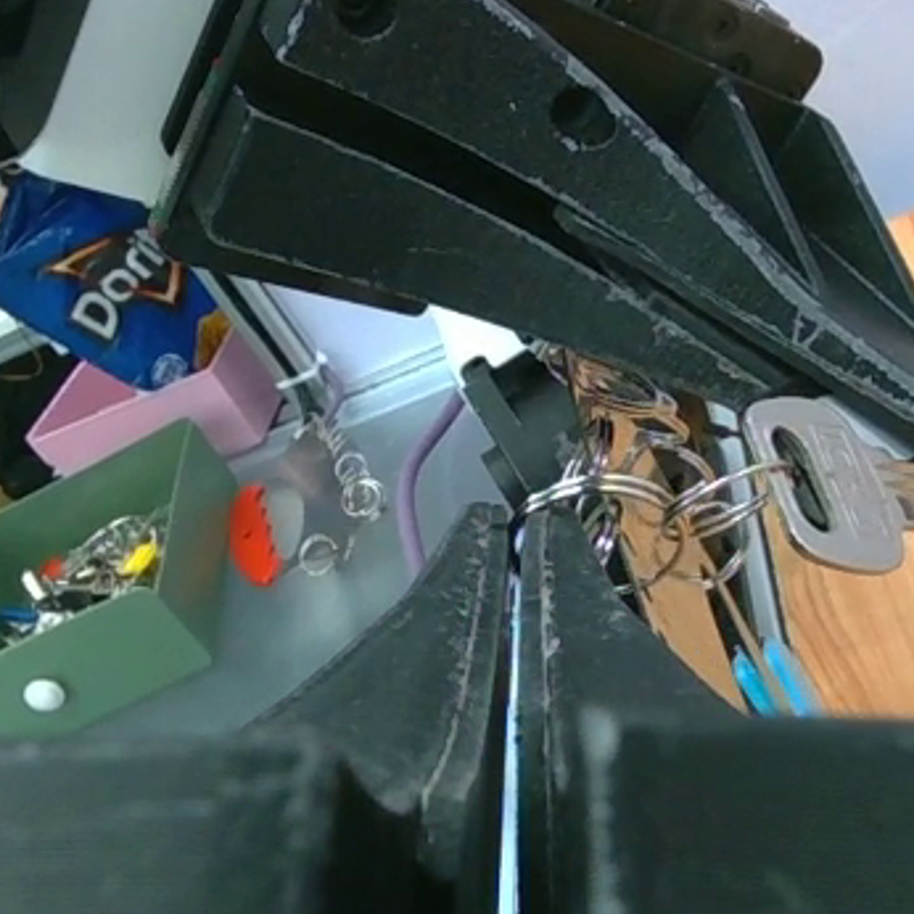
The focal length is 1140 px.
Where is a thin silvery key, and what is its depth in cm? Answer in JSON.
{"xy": [857, 495], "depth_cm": 15.4}
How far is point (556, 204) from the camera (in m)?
0.165
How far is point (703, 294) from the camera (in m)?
0.161
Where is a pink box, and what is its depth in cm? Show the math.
Location: (101, 416)
Endpoints: (26, 437), (275, 386)
Apparent span = sqrt((275 - 26)^2 + (437 - 386)^2) = 254 px
True span ≈ 19.7 cm
Depth = focal length * true span / apparent span = 1140 * 19.7 / 254 = 88.4 cm
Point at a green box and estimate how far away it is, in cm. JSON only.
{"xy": [133, 645], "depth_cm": 63.6}
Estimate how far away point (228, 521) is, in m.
0.753
